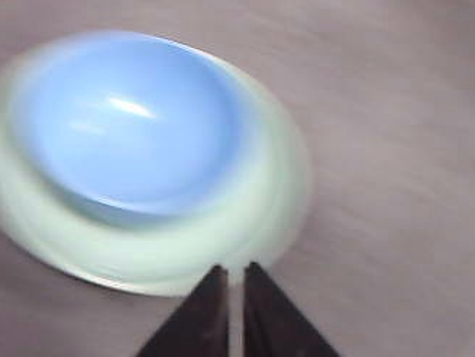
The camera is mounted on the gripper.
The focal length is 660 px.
Input: Can you estimate how wide the blue bowl at x=131, y=121 actually is?
Output: 5.7 inches
Input: Identify whichever of the blue bowl at x=131, y=121 and the green plate at x=160, y=259 lies farther from the camera.
Output: the blue bowl
